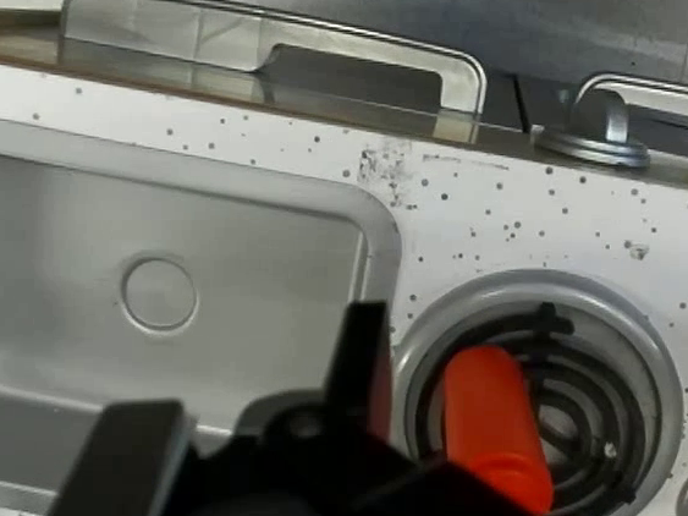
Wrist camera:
For this image, determine the depth of the spot at pixel (x=216, y=53). A rough figure will do.

528mm

Let me know the depth of the spot at pixel (x=3, y=136). A rough figure will do.

411mm

How far off is the spot at pixel (x=127, y=51) from whoever took this picture? A rough figure will do.

526mm

Of the spot at pixel (x=95, y=49) and the spot at pixel (x=508, y=460), which is a longer way from the camera?

the spot at pixel (x=95, y=49)

Depth reading at the spot at pixel (x=568, y=17)? A rough figure will do.

880mm

